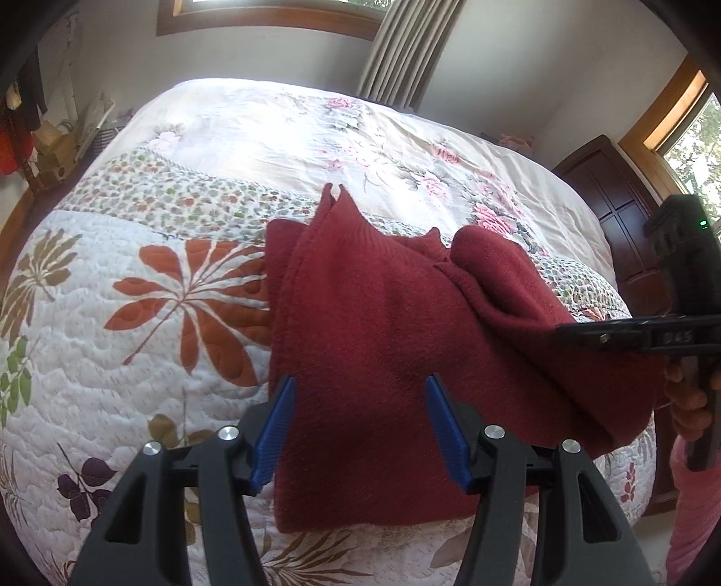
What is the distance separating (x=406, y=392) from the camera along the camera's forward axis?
0.595ft

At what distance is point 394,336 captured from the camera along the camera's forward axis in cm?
19.9

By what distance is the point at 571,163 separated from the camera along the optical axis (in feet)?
3.449

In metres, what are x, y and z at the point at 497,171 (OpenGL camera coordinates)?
(0.498, 0.494, -0.833)

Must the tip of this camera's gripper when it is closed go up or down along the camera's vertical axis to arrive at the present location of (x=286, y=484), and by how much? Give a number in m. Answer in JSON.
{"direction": "down", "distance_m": 0.073}

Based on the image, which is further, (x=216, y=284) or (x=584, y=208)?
(x=584, y=208)

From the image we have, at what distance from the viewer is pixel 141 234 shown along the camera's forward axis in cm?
19.9

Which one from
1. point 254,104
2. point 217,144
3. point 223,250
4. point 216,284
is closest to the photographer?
point 216,284

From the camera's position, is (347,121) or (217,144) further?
(347,121)

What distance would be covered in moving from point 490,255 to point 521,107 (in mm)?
1854

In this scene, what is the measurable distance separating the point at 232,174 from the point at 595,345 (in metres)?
0.702

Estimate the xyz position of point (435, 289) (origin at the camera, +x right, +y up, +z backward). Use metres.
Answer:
(0.064, 0.015, -0.231)

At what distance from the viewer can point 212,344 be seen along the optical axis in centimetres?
17.0

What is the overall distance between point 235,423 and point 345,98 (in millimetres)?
1055

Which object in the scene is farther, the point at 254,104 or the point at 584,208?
the point at 584,208

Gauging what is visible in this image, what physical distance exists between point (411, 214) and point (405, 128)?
43.9 centimetres

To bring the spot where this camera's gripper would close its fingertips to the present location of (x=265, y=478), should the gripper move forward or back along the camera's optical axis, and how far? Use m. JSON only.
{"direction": "back", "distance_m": 0.063}

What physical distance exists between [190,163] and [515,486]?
0.773 metres

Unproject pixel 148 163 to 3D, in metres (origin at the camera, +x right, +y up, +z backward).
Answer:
(-0.308, 0.209, -0.271)

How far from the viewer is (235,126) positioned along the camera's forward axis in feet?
2.052

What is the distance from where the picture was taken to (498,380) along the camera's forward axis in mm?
193

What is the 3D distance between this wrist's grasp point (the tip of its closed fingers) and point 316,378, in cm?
4.4

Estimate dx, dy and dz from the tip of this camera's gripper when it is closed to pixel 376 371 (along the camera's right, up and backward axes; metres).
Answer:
(0.011, -0.008, -0.052)

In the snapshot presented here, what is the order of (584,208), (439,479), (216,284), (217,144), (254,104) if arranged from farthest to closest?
(584,208) → (254,104) → (217,144) → (216,284) → (439,479)

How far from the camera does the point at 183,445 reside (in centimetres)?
13.7

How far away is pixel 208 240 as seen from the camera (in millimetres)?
217

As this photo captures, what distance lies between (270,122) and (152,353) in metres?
0.794
